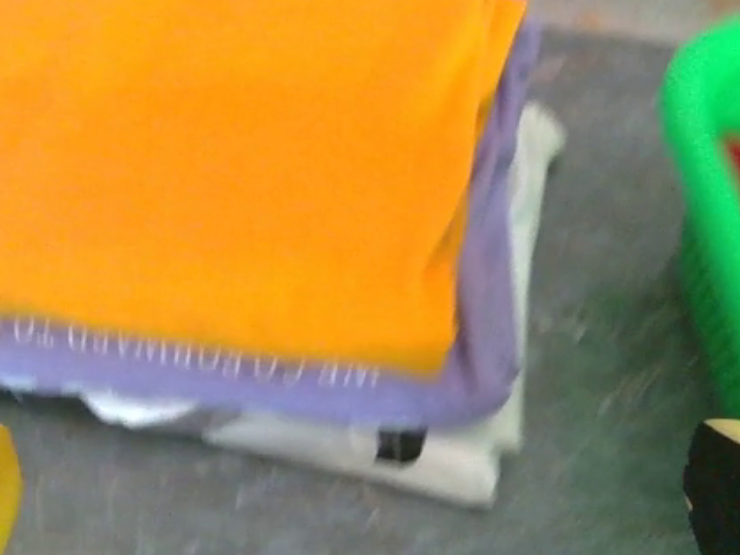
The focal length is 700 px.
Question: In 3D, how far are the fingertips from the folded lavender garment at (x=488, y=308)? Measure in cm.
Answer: 14.7 cm.

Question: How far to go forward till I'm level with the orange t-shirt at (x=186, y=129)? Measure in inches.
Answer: 6.2 in.

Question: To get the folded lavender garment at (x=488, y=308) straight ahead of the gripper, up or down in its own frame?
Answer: Down.

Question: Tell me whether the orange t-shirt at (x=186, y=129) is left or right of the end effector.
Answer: Left.

